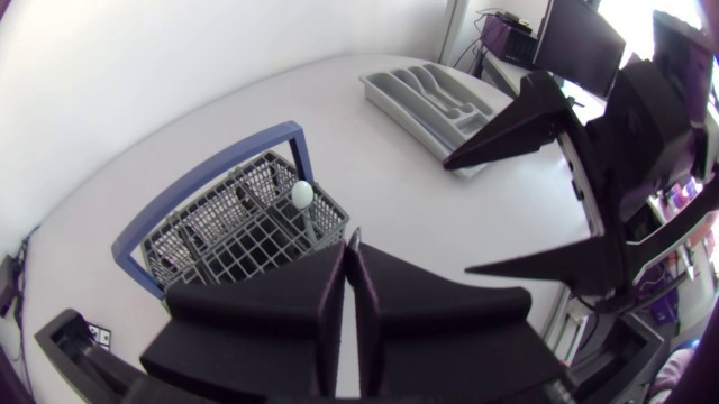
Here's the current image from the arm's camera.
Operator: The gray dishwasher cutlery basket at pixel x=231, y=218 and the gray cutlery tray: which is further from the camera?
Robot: gray cutlery tray
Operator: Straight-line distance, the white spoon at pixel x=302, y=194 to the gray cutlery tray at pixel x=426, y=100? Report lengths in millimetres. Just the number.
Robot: 433
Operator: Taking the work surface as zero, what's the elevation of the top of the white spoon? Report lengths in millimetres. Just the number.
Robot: 150
